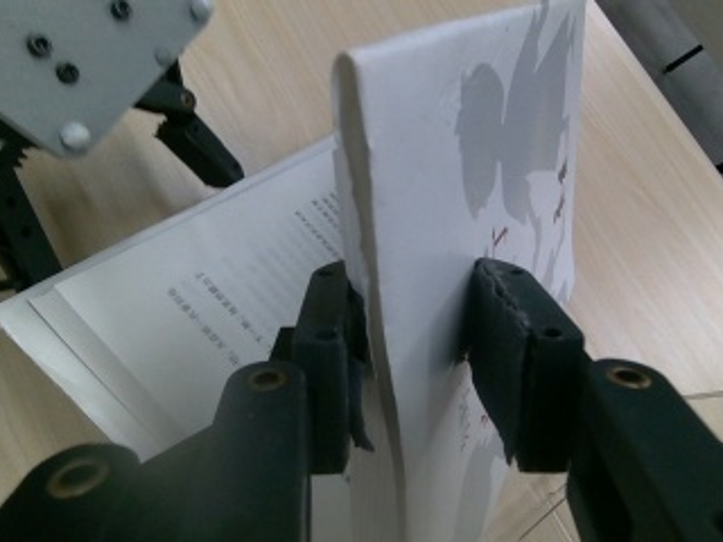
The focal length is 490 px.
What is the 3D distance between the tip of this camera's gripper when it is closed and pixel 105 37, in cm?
9.5

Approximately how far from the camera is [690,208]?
372 millimetres

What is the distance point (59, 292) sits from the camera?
0.166m

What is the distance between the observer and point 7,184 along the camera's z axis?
0.154 meters

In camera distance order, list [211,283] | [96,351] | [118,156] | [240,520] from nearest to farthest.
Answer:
[240,520] < [96,351] < [211,283] < [118,156]

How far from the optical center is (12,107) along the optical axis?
0.106m

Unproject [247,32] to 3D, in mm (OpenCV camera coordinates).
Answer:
(-70, -147, 303)

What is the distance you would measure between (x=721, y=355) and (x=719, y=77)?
150.1 centimetres

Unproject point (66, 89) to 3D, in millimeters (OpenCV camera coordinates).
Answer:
(-67, -42, 113)

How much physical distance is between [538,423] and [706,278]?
0.355m

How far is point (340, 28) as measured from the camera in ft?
1.066

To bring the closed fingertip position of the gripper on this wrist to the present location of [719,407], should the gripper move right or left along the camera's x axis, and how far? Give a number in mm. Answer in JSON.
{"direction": "right", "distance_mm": 219}

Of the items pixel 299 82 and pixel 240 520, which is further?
pixel 299 82

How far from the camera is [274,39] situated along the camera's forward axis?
0.306 m

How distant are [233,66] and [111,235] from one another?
0.414 feet

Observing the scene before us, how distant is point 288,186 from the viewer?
0.218 metres

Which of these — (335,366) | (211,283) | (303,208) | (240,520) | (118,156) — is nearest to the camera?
(240,520)

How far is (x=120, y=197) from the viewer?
0.246 meters

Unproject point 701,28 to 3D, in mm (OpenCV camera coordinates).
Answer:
(884, -631, 1245)

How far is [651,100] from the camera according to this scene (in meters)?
0.406

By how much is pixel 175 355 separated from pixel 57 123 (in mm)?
88

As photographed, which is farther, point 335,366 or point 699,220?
point 699,220

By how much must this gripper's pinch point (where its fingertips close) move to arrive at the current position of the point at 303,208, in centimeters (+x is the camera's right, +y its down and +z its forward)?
(-3.6, -3.4, 10.5)

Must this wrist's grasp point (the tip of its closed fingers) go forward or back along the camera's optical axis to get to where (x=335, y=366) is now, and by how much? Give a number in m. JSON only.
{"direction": "back", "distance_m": 0.039}

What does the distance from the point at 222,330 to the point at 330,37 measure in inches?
8.85

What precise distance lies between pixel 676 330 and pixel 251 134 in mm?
303

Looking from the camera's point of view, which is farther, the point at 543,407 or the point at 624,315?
the point at 624,315
